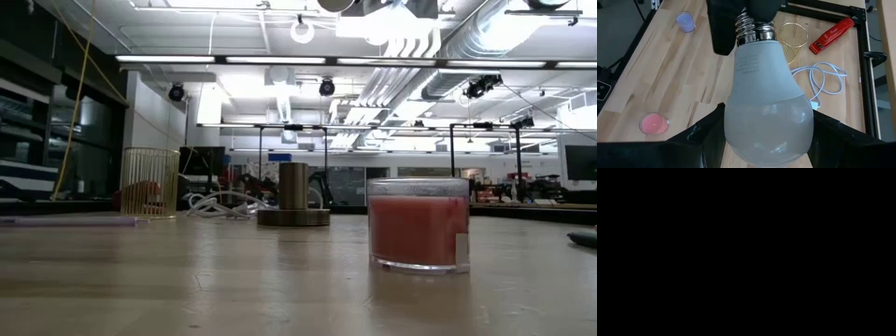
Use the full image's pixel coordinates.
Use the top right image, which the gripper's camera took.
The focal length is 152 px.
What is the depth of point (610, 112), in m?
0.395
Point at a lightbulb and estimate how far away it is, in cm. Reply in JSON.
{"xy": [767, 116], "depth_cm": 7.7}
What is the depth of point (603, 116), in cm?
39.0
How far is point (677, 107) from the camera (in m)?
0.412
